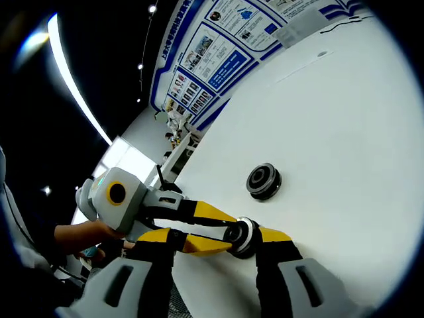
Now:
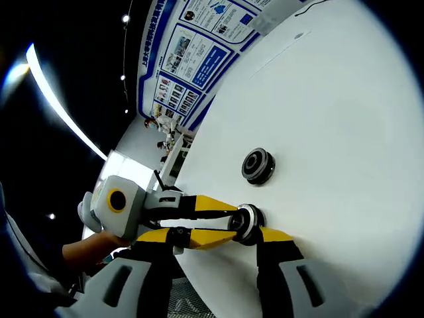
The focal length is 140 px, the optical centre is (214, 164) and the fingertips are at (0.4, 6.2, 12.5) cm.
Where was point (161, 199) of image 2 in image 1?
[162, 199]
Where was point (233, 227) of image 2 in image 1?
[229, 238]
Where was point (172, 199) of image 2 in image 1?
[172, 200]
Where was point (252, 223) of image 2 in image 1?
[250, 237]
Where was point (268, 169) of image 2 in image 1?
[274, 187]
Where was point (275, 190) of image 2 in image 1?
[278, 207]
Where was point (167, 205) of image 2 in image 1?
[167, 206]
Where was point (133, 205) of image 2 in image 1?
[132, 200]
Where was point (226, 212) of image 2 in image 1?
[224, 222]
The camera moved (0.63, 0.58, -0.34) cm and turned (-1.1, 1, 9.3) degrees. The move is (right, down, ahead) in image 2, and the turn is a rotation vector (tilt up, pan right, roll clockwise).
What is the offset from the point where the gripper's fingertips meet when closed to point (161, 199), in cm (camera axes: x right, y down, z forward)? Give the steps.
Match in image 1: (162, 199)
Lens distortion: small
Corrected for the turn = (162, 199) rotated by (1.1, -1, -9.3) degrees = (166, 205)
Disparity in y = 205 - 199 = 6 px, too small to triangulate
Depth by eye ~ 17.1 cm
Right of the camera ~ -6.9 cm
Down from the camera ~ 4.7 cm
Offset = (right, down, depth) - fingertips = (-6.9, 4.7, 17.1) - (0.4, 6.2, 12.5) = (-7.3, -1.5, 4.6) cm
Between the fingers? no
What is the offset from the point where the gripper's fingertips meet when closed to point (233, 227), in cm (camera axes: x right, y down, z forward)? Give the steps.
Match in image 1: (229, 238)
Lens distortion: small
Corrected for the turn = (229, 238) rotated by (1.1, -1, -9.3) degrees = (238, 231)
Disparity in x = 238 - 233 = 5 px, too small to triangulate
Depth by eye ~ 13.5 cm
Right of the camera ~ 2.0 cm
Down from the camera ~ 6.6 cm
Offset = (right, down, depth) - fingertips = (2.0, 6.6, 13.5) - (0.4, 6.2, 12.5) = (1.6, 0.4, 1.0) cm
Between the fingers? maybe
